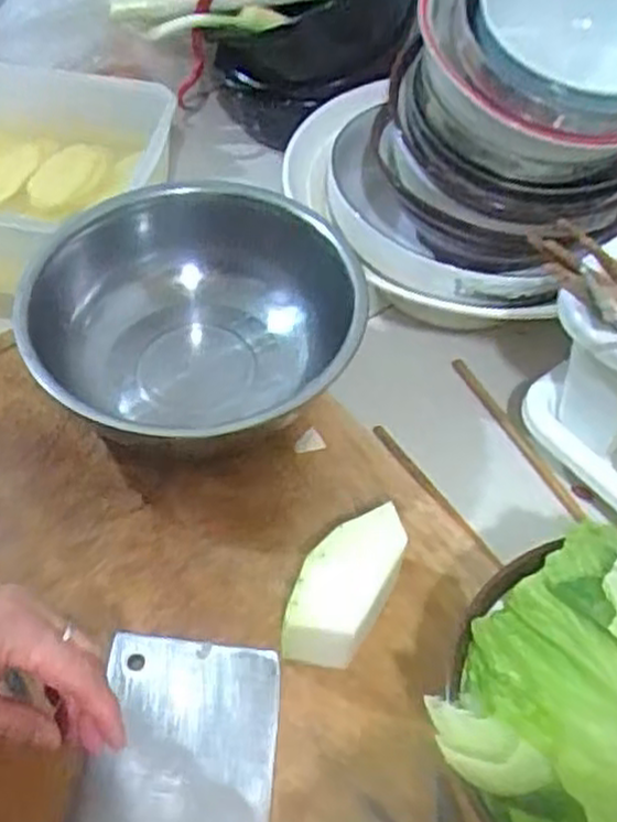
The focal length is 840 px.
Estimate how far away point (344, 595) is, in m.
0.470
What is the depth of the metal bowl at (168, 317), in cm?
62.5
